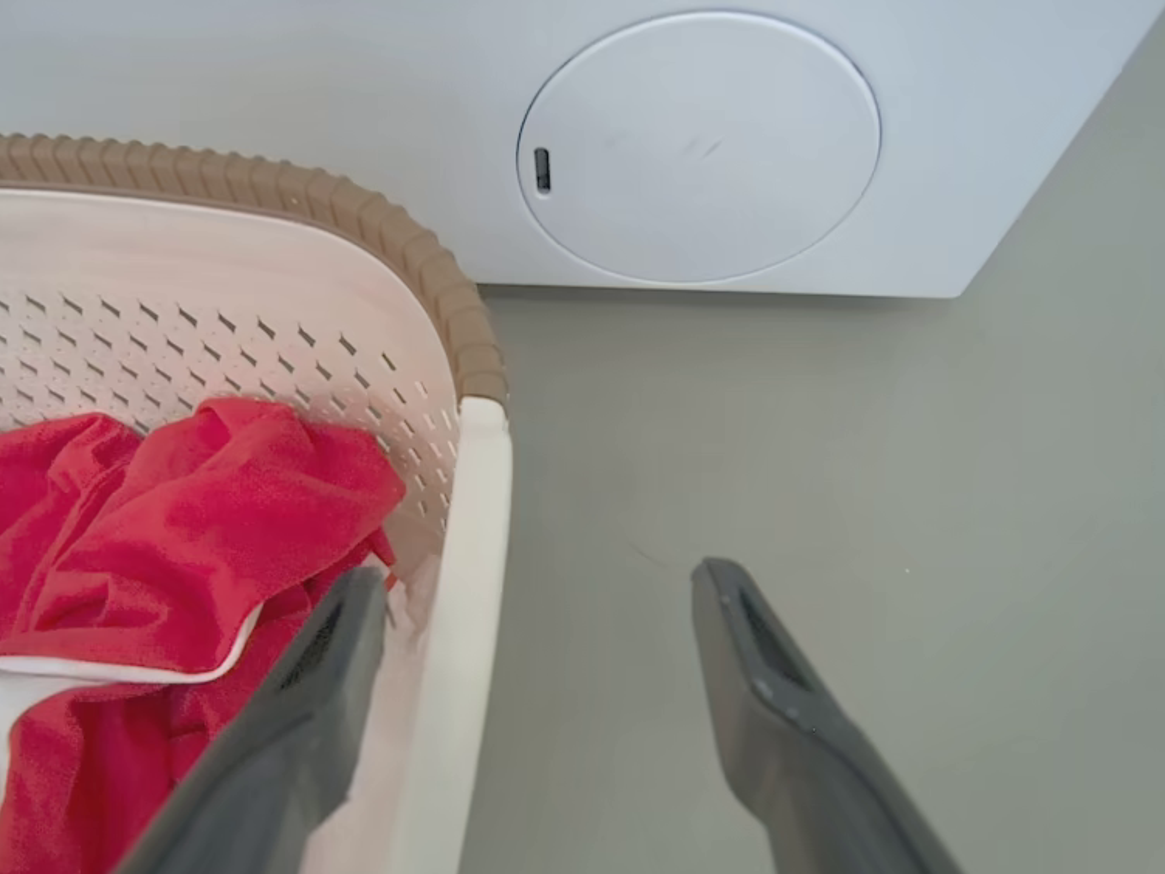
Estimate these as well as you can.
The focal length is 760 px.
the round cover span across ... 4 in
